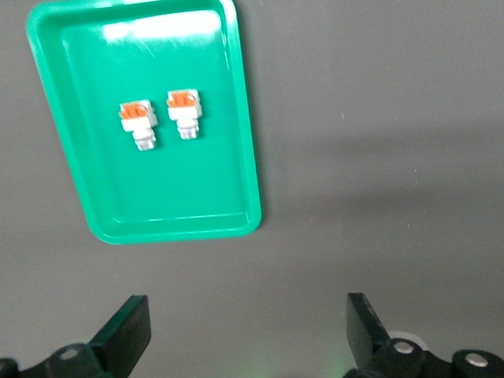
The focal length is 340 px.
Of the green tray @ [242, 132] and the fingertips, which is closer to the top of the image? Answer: the green tray @ [242, 132]
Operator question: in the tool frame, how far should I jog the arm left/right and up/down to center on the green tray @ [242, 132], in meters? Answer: left: 0.028; up: 0.112
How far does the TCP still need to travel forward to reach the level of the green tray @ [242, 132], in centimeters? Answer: 29.5
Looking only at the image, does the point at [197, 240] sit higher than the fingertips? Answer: yes
